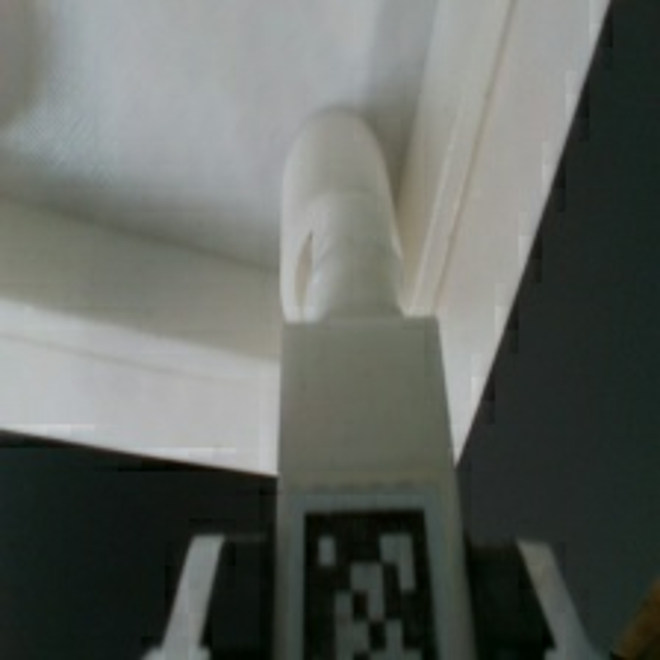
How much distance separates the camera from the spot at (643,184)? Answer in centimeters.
14.6 cm

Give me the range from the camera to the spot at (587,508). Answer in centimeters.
20.3 cm

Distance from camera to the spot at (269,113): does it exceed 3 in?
Yes

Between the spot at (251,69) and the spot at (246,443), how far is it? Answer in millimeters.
58 mm

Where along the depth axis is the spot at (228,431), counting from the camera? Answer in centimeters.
13.2 cm

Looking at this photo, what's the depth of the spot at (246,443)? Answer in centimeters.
13.4 cm

